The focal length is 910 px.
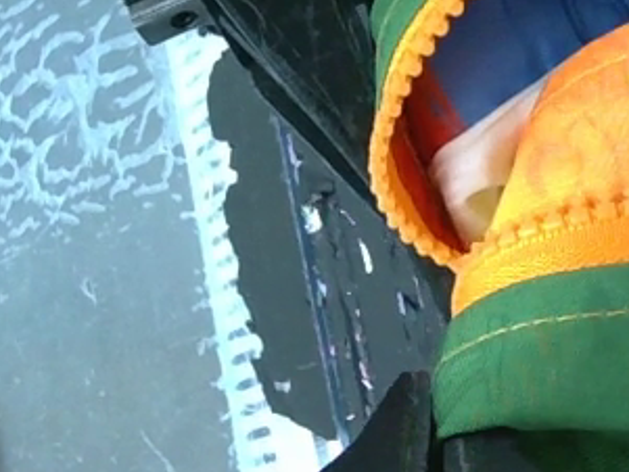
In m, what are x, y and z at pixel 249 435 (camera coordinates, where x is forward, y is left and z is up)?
(0.389, 0.026, -0.085)

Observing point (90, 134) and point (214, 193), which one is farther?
point (90, 134)

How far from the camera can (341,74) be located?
150 mm

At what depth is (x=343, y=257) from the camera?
14.03 inches

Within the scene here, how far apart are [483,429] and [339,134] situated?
6.3 centimetres

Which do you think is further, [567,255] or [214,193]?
[214,193]

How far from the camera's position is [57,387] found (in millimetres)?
508

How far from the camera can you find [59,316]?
51.1cm

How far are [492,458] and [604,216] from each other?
3.4cm

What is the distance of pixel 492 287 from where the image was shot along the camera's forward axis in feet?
0.377

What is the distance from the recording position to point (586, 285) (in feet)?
0.351

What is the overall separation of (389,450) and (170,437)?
340mm

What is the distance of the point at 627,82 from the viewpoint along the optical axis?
0.378 ft

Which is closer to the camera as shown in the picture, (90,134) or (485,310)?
(485,310)

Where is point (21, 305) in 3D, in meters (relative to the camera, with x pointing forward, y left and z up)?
(0.543, 0.163, -0.041)

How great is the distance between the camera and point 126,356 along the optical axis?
18.18 inches

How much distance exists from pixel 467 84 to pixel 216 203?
0.965 feet

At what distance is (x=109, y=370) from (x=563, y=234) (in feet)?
1.278

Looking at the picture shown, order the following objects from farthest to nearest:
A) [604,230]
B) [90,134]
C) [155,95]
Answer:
[90,134], [155,95], [604,230]

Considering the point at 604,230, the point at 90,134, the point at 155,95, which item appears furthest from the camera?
the point at 90,134

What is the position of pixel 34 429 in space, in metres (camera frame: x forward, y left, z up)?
(0.525, 0.153, -0.108)

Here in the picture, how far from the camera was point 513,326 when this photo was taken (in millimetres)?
110

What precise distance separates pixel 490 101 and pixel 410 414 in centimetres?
4.6
